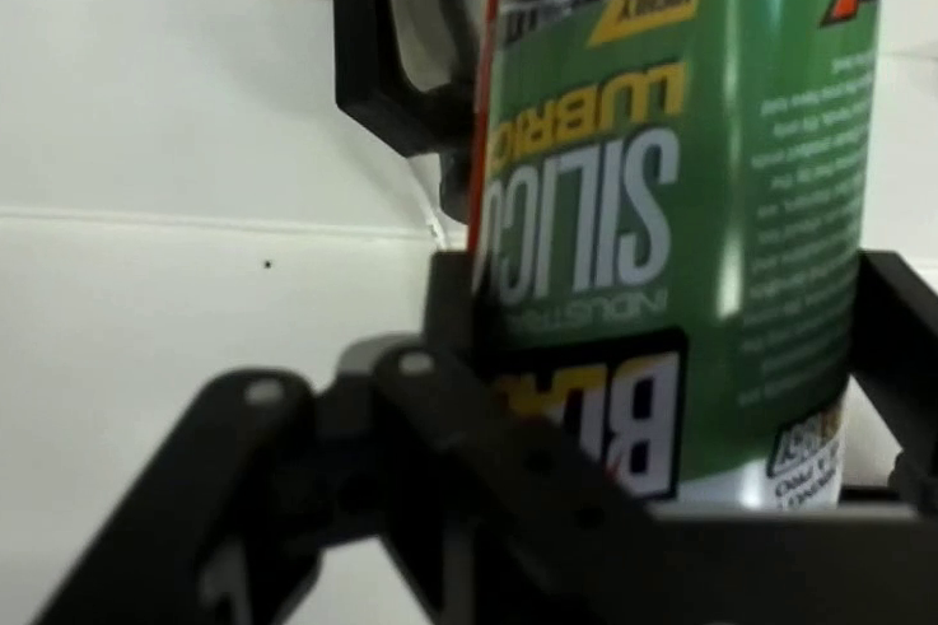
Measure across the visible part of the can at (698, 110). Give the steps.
Actual size ≈ 5.6 cm
Edge pixels: (488, 92), (867, 125)
Apparent size = √((867 - 488)² + (125 - 92)²) = 380 px
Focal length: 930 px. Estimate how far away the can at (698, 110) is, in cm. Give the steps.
Distance = focal length · actual size / apparent size = 930 · 5.6 / 380 = 13.7 cm
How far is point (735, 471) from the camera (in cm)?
13.2
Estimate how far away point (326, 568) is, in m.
0.491
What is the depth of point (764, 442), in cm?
13.3
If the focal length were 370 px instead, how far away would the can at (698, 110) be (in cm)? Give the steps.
Distance = focal length · actual size / apparent size = 370 · 5.6 / 380 = 5.5 cm
